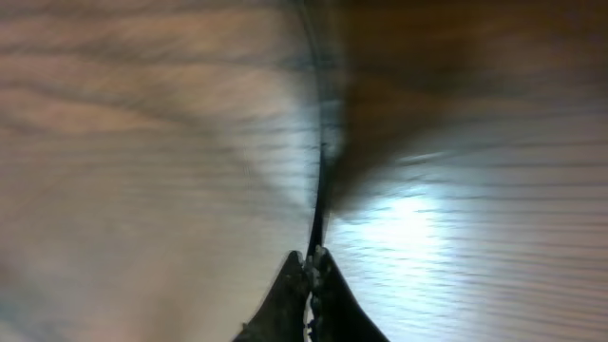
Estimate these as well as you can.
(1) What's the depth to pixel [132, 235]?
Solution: 157mm
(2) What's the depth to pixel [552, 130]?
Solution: 72mm
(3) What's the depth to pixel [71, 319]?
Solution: 267mm
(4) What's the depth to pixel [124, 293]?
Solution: 201mm
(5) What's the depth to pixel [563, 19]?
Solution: 61mm
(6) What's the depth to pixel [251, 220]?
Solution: 123mm
